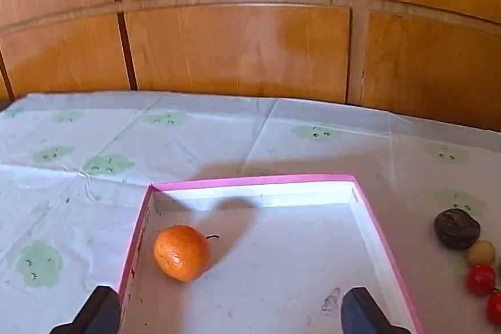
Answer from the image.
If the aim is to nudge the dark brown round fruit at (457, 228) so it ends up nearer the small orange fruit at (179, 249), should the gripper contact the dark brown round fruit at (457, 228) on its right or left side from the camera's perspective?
right

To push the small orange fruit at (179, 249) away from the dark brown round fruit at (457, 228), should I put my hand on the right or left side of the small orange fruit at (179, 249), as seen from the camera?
right

